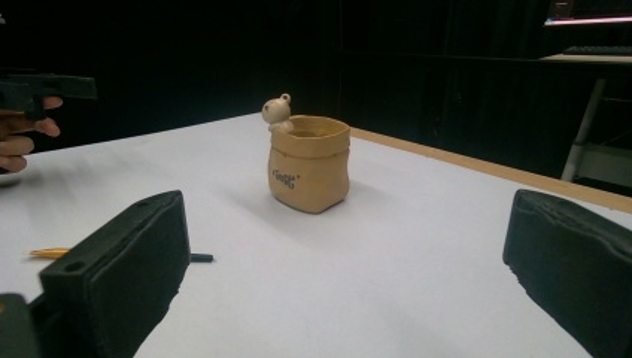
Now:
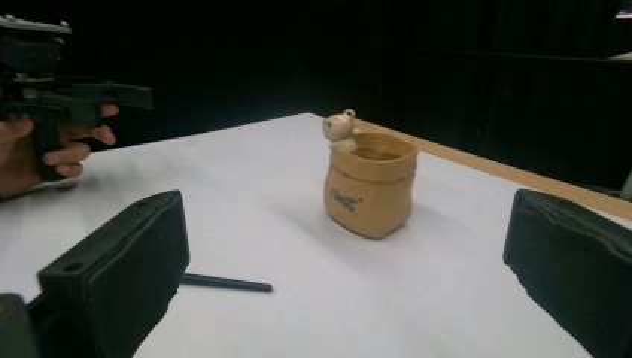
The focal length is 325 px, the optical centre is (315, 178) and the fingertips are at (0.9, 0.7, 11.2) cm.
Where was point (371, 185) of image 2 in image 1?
[306, 161]
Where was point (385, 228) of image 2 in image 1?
[324, 203]
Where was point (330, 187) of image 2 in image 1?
[272, 168]
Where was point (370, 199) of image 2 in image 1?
[306, 174]
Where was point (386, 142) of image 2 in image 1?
[324, 125]
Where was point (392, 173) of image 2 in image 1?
[325, 149]
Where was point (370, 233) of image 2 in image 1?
[310, 208]
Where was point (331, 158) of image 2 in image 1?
[271, 141]
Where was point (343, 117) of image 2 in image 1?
[279, 100]
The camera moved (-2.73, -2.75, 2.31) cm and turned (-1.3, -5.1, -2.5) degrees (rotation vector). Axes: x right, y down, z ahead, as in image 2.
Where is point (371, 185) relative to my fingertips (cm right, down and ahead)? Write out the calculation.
Same point in image 1: (306, 161)
Lens distortion: small
Corrected for the turn = (306, 161) rotated by (1.3, 5.1, 2.5) degrees = (336, 154)
Shift in x = 336 - 371 = -35 px
Pixels from centre = 336 - 315 = 21 px
Depth = (focal length * move right - pixels from centre * move ahead) / shift = (325 * (-2.73) - 21 * 2.31) / (-35) = (-887.25 - 48.51) / (-35) = -935.76 / (-35) = 26.7 cm
Right of the camera = (x - centre x) * depth / focal length = (371 - 315) * 26.7 / 325 = 4.6 cm
Down from the camera = (y - centre y) * depth / focal length = (185 - 178) * 26.7 / 325 = 0.6 cm
Offset = (right, down, depth) - fingertips = (4.6, 0.6, 26.7) - (0.9, 0.7, 11.2) = (3.7, -0.1, 15.5) cm
Between the fingers? no
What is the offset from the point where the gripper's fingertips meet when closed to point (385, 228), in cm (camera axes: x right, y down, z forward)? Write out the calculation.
Same point in image 1: (324, 203)
Lens distortion: small
Corrected for the turn = (324, 203) rotated by (1.3, 5.1, 2.5) degrees = (352, 197)
Shift in x = 352 - 385 = -33 px
Pixels from centre = 352 - 315 = 37 px
Depth = (focal length * move right - pixels from centre * move ahead) / shift = (325 * (-2.73) - 37 * 2.31) / (-33) = (-887.25 - 85.47) / (-33) = -972.72 / (-33) = 29.5 cm
Right of the camera = (x - centre x) * depth / focal length = (385 - 315) * 29.5 / 325 = 6.4 cm
Down from the camera = (y - centre y) * depth / focal length = (228 - 178) * 29.5 / 325 = 4.5 cm
Offset = (right, down, depth) - fingertips = (6.4, 4.5, 29.5) - (0.9, 0.7, 11.2) = (5.5, 3.8, 18.3) cm
Between the fingers? no
